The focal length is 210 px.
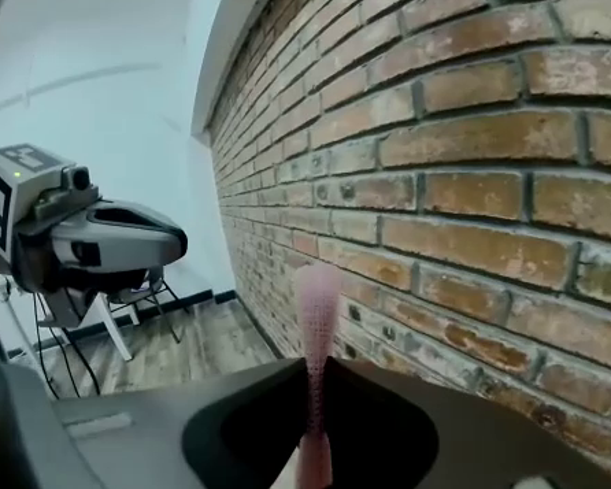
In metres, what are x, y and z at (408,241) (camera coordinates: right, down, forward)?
(0.140, -0.005, 0.262)

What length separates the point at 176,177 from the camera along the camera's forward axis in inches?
58.85

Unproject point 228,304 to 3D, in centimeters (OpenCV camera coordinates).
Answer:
(-68.3, 52.0, 172.3)

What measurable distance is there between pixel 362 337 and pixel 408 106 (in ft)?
1.327

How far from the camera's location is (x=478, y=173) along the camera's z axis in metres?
0.169

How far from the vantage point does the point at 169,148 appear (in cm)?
143.7

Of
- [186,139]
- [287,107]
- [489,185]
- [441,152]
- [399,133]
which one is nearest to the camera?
[489,185]

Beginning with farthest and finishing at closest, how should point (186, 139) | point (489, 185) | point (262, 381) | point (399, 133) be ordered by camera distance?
point (186, 139) → point (399, 133) → point (489, 185) → point (262, 381)

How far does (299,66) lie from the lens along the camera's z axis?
38.2cm

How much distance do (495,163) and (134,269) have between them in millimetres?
334

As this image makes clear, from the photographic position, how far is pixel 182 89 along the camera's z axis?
53.97 inches

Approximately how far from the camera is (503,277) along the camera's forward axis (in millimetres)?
162

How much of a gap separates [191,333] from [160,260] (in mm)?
1531

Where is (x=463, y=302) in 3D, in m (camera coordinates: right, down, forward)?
(0.191, 0.068, 0.205)

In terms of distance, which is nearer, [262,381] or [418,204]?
[262,381]

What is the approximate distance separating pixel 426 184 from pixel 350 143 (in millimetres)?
151

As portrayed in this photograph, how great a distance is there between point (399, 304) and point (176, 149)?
6.100ft

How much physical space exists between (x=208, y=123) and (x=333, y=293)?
1769 millimetres

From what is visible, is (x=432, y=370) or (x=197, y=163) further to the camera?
(x=197, y=163)

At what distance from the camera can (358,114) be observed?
28.8 centimetres

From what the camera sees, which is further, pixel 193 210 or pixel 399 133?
pixel 193 210

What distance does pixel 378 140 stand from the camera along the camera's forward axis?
270mm

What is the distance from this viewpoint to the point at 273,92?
0.500m
